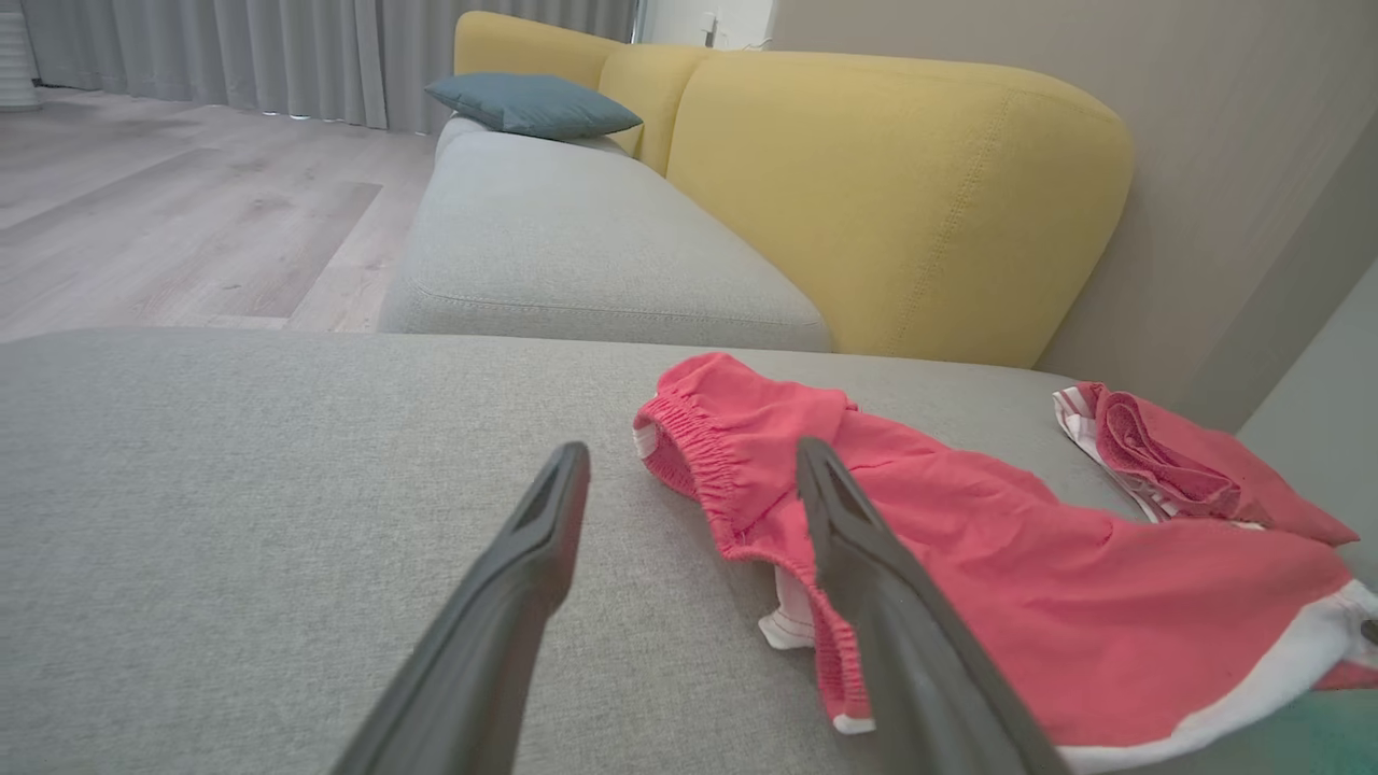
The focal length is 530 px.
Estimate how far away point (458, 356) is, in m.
0.37
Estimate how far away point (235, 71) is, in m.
2.67
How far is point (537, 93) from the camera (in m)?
1.52
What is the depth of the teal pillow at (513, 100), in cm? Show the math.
Actual span ~ 65.7 cm
Edge pixels: (425, 87), (640, 121)
Span in the image = sqrt((640 - 425)**2 + (121 - 87)**2) = 218 px
Depth = focal length * actual span / span in the image = 530 * 65.7 / 218 = 159.7 cm
